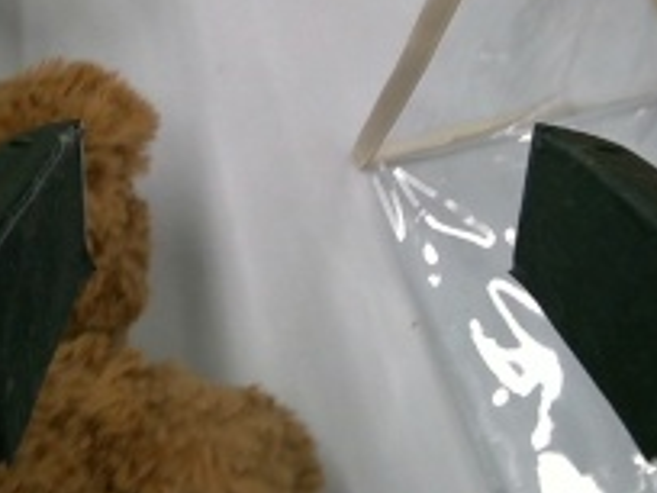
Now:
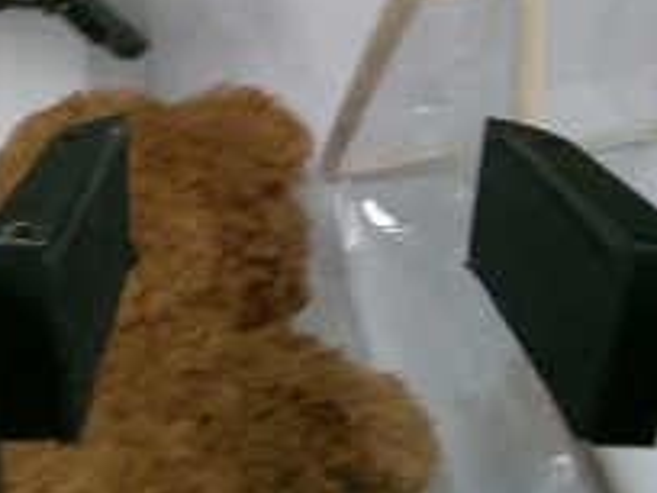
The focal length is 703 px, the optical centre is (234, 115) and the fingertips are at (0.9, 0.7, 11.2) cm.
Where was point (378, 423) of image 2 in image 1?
[208, 451]
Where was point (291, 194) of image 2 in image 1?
[121, 182]
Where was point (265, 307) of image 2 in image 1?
[78, 317]
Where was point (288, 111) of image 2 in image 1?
[126, 87]
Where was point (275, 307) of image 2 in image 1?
[89, 317]
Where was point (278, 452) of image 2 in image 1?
out of view
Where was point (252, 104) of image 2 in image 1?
[80, 80]
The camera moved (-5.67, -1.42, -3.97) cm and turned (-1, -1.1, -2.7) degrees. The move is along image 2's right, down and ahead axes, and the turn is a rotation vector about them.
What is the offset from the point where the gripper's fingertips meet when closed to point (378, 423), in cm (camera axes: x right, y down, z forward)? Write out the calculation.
In image 1: (208, 451)
Lens distortion: small
With the camera's turn undone = (208, 451) rotated by (1, 1.1, 2.7) degrees = (206, 435)
Shift in x = 206 - 378 = -172 px
Pixels from centre = 206 - 234 = -28 px
Depth = (focal length * move right - pixels from centre * move ahead) / shift = (703 * (-5.67) - (-28) * (-3.97)) / (-172) = (-3986.01 - 111.16) / (-172) = -4097.17 / (-172) = 23.8 cm
Right of the camera = (x - centre x) * depth / focal length = (378 - 234) * 23.8 / 703 = 4.9 cm
Down from the camera = (y - centre y) * depth / focal length = (423 - 115) * 23.8 / 703 = 10.4 cm
Offset = (right, down, depth) - fingertips = (4.9, 10.4, 23.8) - (0.9, 0.7, 11.2) = (4.0, 9.7, 12.6) cm
Is that point where the fingertips would close? no
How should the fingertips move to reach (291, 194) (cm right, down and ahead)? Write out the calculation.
In image 1: (121, 182)
Lens distortion: small
With the camera's turn undone = (121, 182) rotated by (1, 1.1, 2.7) degrees = (132, 164)
Shift in x = 132 - 291 = -159 px
Pixels from centre = 132 - 234 = -102 px
Depth = (focal length * move right - pixels from centre * move ahead) / shift = (703 * (-5.67) - (-102) * (-3.97)) / (-159) = (-3986.01 - 404.94) / (-159) = -4390.95 / (-159) = 27.6 cm
Right of the camera = (x - centre x) * depth / focal length = (291 - 234) * 27.6 / 703 = 2.2 cm
Down from the camera = (y - centre y) * depth / focal length = (194 - 115) * 27.6 / 703 = 3.1 cm
Offset = (right, down, depth) - fingertips = (2.2, 3.1, 27.6) - (0.9, 0.7, 11.2) = (1.3, 2.4, 16.4) cm
Is that point where the fingertips would close? no
